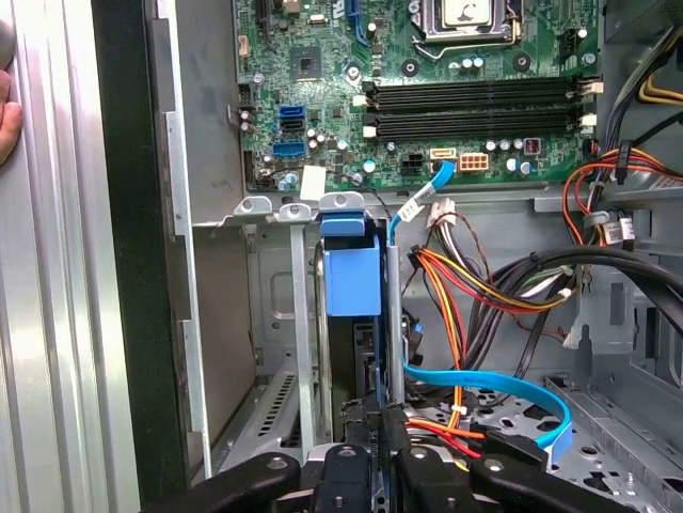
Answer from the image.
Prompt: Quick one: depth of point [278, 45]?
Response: 29.3 centimetres

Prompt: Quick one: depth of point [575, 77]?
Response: 27.5 centimetres

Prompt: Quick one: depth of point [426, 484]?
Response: 9.5 centimetres

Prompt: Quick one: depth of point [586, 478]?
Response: 20.7 centimetres

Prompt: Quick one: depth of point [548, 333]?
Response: 31.5 centimetres

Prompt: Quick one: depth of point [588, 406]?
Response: 28.0 centimetres

